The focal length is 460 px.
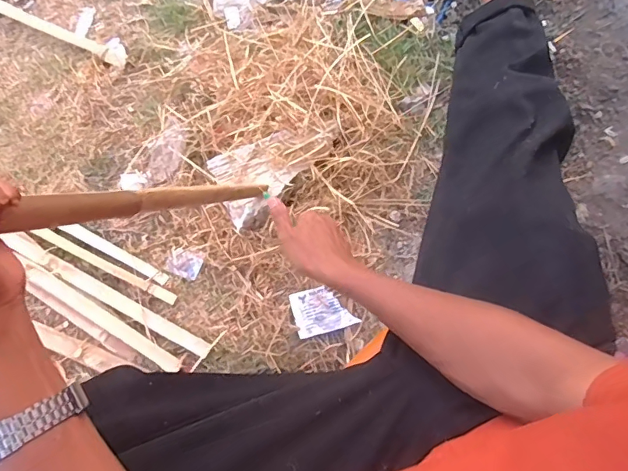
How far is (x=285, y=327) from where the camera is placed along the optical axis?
2.410ft

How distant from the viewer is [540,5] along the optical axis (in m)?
0.83

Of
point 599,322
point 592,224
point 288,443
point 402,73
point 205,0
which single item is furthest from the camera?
point 205,0

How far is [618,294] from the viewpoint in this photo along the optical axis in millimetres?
715

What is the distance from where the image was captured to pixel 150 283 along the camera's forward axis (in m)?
0.80

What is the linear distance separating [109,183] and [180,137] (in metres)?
0.17

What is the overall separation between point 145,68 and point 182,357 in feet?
1.78

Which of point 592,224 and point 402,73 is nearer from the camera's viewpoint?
point 592,224

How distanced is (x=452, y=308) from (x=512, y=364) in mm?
67

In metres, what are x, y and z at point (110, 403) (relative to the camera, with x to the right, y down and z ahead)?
(-0.151, 0.124, 0.365)

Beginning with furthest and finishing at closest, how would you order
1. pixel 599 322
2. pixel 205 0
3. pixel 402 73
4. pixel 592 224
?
pixel 205 0, pixel 402 73, pixel 592 224, pixel 599 322

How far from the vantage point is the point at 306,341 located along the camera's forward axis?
74.4cm

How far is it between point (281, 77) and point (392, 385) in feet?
1.85

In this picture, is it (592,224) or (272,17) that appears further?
(272,17)

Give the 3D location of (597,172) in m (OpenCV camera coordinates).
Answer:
(0.471, -0.106, 0.738)

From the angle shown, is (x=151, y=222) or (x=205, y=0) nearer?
(x=151, y=222)

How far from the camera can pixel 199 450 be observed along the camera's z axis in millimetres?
366

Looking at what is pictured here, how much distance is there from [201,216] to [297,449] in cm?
49.8

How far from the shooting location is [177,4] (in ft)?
3.02

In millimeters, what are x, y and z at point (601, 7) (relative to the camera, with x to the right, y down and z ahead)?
(531, -422, 800)

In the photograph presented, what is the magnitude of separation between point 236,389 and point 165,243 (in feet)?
1.49

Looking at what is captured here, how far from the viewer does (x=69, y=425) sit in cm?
29.4

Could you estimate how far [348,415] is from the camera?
15.87 inches
